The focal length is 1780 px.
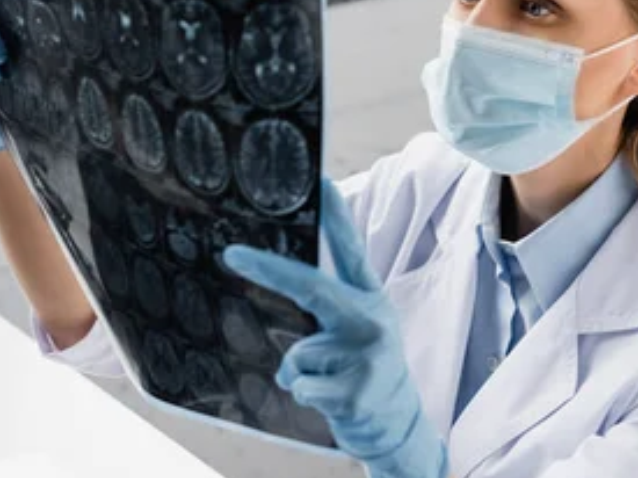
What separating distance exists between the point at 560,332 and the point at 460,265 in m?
0.15

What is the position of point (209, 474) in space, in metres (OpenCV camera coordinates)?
(-0.10, 0.21, 1.57)

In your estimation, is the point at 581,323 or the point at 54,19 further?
the point at 581,323

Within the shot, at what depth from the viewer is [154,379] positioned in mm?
1140

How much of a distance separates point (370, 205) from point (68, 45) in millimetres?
713

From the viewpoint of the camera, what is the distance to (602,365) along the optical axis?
4.91 feet

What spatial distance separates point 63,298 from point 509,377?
40 centimetres

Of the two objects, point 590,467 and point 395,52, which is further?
point 395,52

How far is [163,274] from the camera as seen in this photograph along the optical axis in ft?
3.54

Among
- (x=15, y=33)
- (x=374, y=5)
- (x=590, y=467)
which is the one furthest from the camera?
(x=374, y=5)

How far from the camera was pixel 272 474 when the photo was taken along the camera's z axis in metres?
2.58

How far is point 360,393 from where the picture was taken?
1080 mm

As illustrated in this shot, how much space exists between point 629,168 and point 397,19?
3.16 feet

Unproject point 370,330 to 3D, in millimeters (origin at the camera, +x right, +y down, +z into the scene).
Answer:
(30, 54, 1066)

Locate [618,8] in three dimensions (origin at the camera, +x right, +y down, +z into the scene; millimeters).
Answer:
(246, -190, 1481)

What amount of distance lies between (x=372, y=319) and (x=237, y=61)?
0.67 feet

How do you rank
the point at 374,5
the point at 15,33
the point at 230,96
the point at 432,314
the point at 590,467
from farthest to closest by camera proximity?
1. the point at 374,5
2. the point at 432,314
3. the point at 590,467
4. the point at 15,33
5. the point at 230,96

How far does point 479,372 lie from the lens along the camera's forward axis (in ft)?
5.32

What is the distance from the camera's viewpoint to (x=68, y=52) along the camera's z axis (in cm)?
106

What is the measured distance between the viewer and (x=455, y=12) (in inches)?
59.7

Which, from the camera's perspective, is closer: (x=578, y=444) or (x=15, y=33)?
(x=15, y=33)

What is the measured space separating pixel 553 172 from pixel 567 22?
163mm

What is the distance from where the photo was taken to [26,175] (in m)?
1.23
